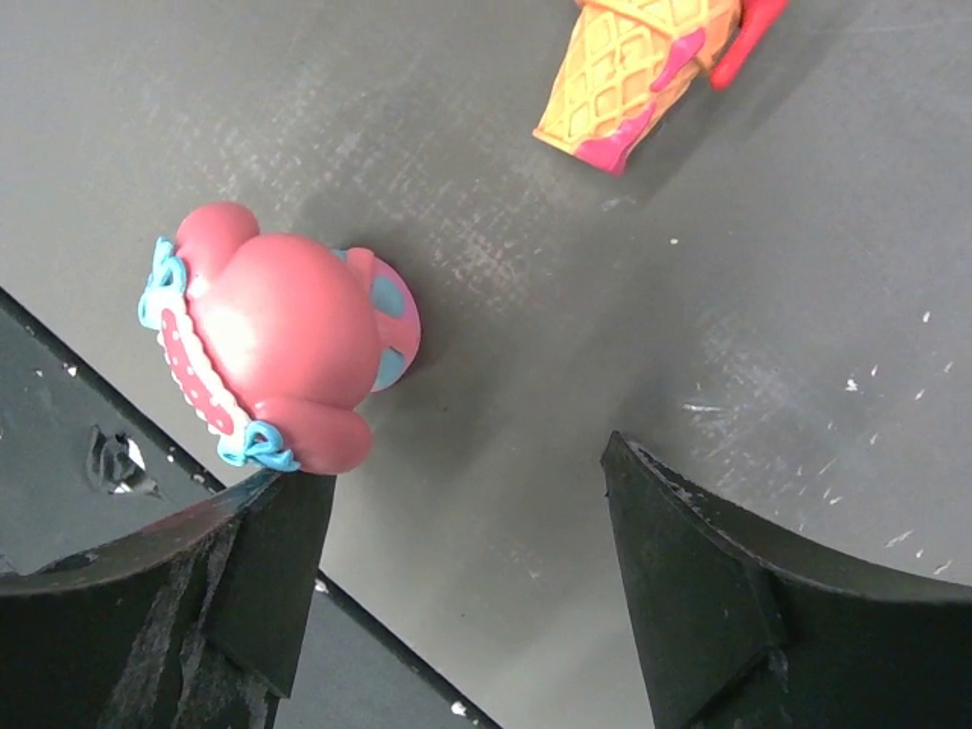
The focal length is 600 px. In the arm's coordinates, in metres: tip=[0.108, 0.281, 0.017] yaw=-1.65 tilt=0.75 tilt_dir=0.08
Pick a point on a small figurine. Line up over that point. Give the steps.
Small figurine: pixel (281, 327)
Going straight down, the gripper lands at: (476, 441)
Offset right in the picture ≈ -0.027 m
Offset up in the picture ≈ 0.033 m
Picture right, in the arm's axes = (cos(yaw), sin(yaw)) = (cos(-1.65), sin(-1.65)) = (-0.079, -0.997)
Picture up, in the arm's axes = (-sin(yaw), cos(yaw)) = (0.997, -0.079)
Move = offset right * picture right + offset up * picture up = -0.027 * (-0.079, -0.997) + 0.033 * (0.997, -0.079) = (0.035, 0.024) m
Goal = tip + move = (0.108, 0.281) + (0.035, 0.024) = (0.143, 0.305) m
Length of the move = sqrt(0.035^2 + 0.024^2) = 0.042 m
Lined up already (within 0.02 m)? 0.042 >= 0.02, so no
